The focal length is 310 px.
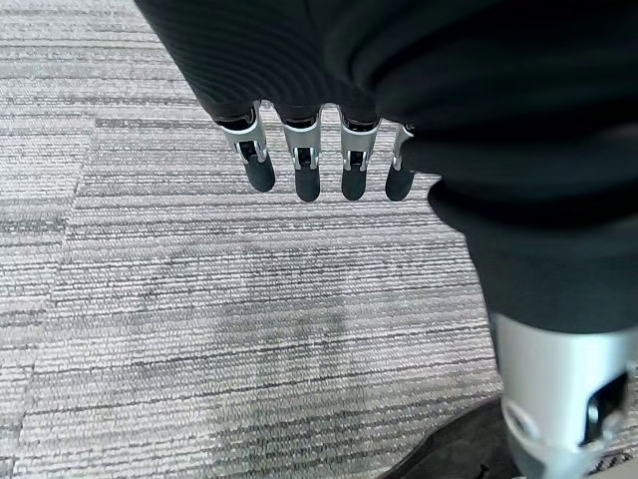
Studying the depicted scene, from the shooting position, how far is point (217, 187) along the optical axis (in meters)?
0.350

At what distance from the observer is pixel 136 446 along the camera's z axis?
0.774 ft

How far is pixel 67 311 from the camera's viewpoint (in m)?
0.271

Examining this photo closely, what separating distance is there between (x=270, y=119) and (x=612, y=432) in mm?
429

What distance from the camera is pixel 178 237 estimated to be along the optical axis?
317mm

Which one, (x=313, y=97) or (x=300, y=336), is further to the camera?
(x=300, y=336)

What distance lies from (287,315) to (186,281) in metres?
0.101

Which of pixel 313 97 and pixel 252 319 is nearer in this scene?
pixel 313 97

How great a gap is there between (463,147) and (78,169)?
0.408 meters

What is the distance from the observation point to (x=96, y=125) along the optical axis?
14.39 inches

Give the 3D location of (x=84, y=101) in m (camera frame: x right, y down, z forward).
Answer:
(-0.294, -0.190, 0.379)

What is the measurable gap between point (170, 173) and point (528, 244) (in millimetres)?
370

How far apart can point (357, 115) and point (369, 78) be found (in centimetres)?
6.2

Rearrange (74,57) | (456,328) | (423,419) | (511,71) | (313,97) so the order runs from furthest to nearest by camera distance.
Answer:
(74,57)
(456,328)
(423,419)
(313,97)
(511,71)

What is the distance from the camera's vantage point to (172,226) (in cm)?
32.1

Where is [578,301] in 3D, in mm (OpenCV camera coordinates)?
(52, 9, 64)

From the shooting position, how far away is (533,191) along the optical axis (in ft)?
0.190

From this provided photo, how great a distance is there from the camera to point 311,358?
281 mm

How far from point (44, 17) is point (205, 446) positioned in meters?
0.613

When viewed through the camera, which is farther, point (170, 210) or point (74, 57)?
point (74, 57)

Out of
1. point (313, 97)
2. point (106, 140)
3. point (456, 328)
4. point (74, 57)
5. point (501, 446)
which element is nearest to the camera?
point (313, 97)

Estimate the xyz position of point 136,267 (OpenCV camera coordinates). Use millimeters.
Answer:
(-180, 10, 296)

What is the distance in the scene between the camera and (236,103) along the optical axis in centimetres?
9.3
